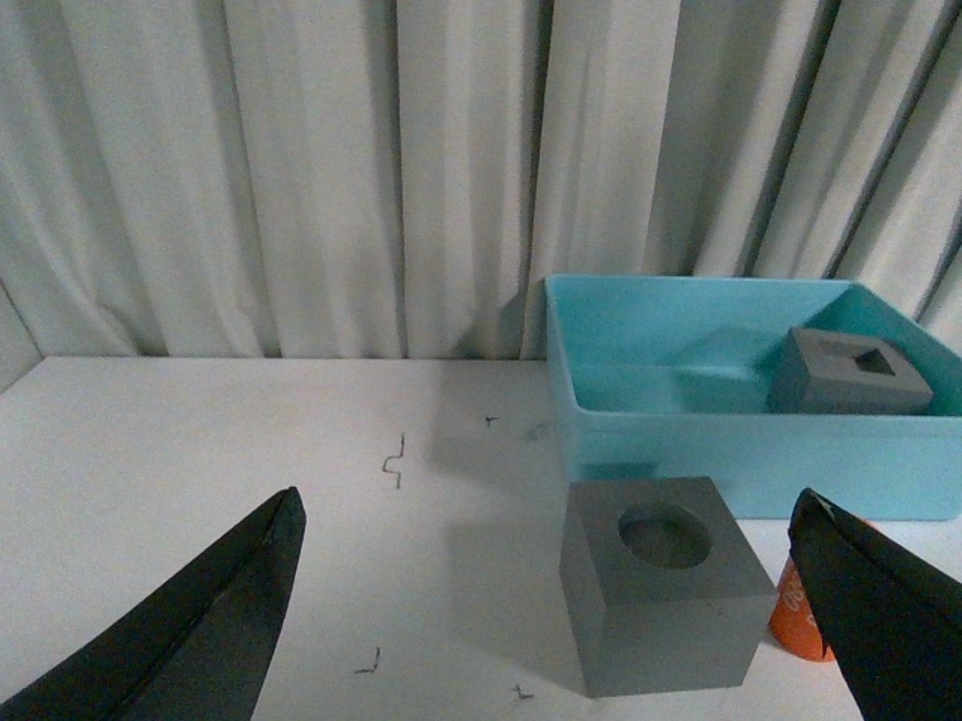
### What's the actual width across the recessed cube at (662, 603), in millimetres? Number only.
118

